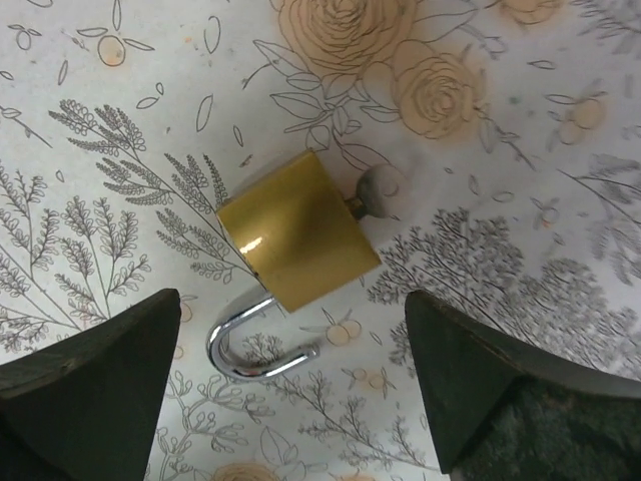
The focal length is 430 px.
the point at column 553, row 204 or the point at column 226, row 32 nearer to camera Answer: the point at column 226, row 32
Is the distance from the camera to the point at column 556, row 425 greater than the distance to the padlock near column 297, row 246? Answer: no
Could you tell me how far apart the padlock near column 297, row 246 and the point at column 226, row 32 really are? Answer: 7.2 cm
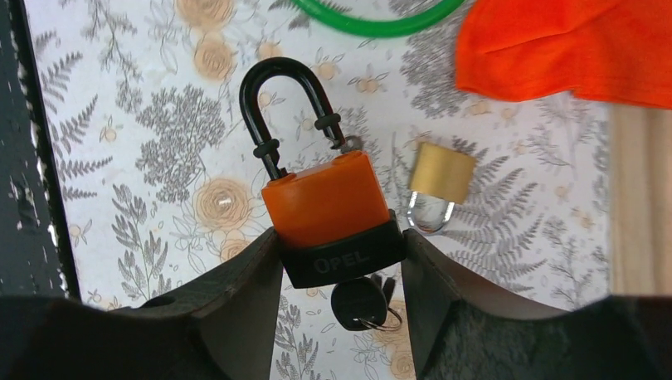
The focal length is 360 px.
the orange padlock near column 325, row 199 or the point at column 7, row 221 nearer to camera Answer: the orange padlock near column 325, row 199
Is the distance from the camera to the point at column 669, row 172 greater than the distance to the black-headed key near column 359, row 301? Answer: yes
Could you tell me how far apart the black-headed key near column 359, row 301 and the brass padlock near column 438, row 175 really are? Answer: 16.3 cm
